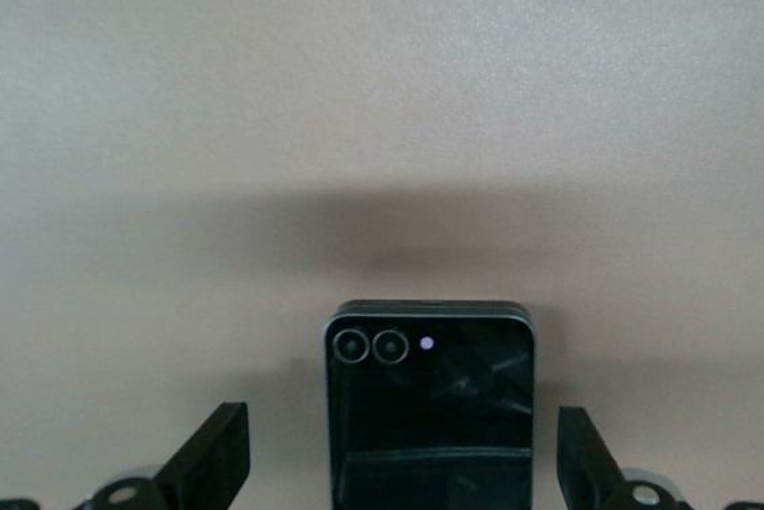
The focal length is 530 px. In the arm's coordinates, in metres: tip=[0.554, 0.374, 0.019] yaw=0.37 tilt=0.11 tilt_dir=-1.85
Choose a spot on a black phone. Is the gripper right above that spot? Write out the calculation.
Black phone: at (431, 381)
Where the gripper would land: (409, 398)
Error right in the picture ≈ 0.008 m
Error up in the picture ≈ 0.006 m
Picture right, in the arm's axes = (cos(yaw), sin(yaw)) = (cos(0.37), sin(0.37)) = (0.932, 0.362)
Picture up, in the arm's axes = (-sin(yaw), cos(yaw)) = (-0.362, 0.932)
Move = error right × picture right + error up × picture up = 0.008 × (0.932, 0.362) + 0.006 × (-0.362, 0.932) = (0.005, 0.008) m
New position = tip + move = (0.554, 0.374) + (0.005, 0.008) = (0.559, 0.382) m
Distance to move = √(0.005² + 0.008²) = 0.009 m
Lined up (within 0.02 m)? 0.009 < 0.02, so yes
